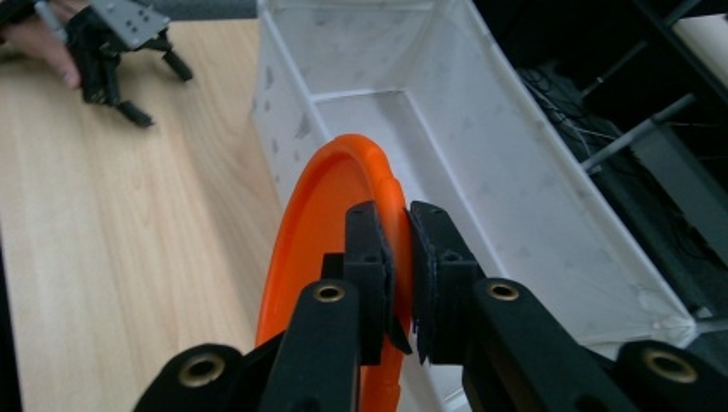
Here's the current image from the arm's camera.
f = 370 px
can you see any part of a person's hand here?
yes, at the top left
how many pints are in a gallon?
there are 8 pints in a gallon.
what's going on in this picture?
a black gripper is holding a round orange object near an open white bin on a light wood table.
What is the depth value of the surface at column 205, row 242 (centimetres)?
43.0 centimetres
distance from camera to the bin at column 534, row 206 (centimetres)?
47.0 centimetres
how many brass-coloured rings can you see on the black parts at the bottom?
there are four brass-coloured rings.
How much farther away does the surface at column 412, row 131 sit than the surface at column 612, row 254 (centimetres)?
20.1 centimetres
